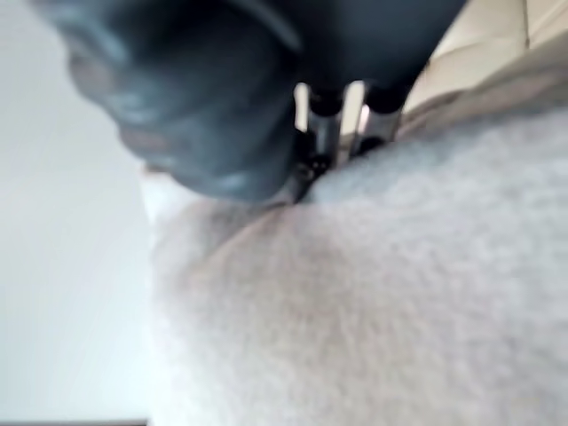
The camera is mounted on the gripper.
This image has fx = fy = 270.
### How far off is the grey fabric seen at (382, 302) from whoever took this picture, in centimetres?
Roughly 7.5 cm from the viewpoint.

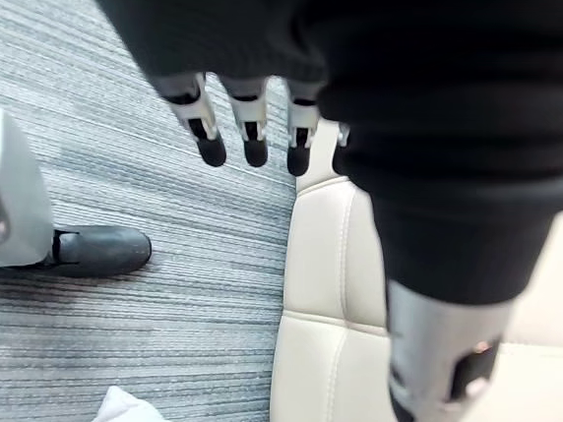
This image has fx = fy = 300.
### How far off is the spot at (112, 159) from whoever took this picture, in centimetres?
Roughly 43.8 cm from the viewpoint.

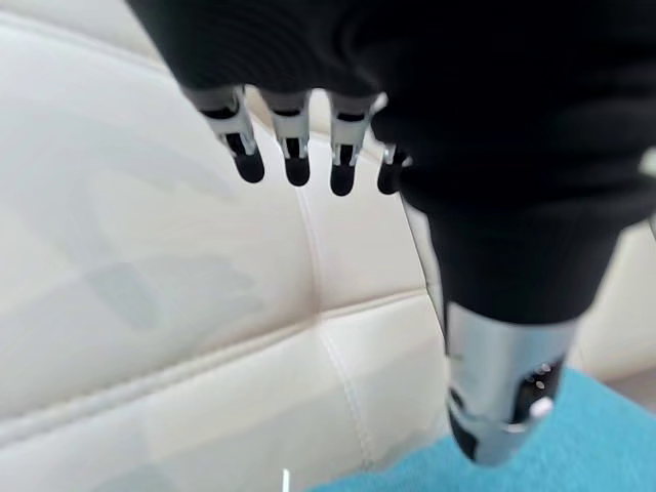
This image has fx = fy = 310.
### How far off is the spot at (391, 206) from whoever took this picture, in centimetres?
Roughly 45.1 cm from the viewpoint.

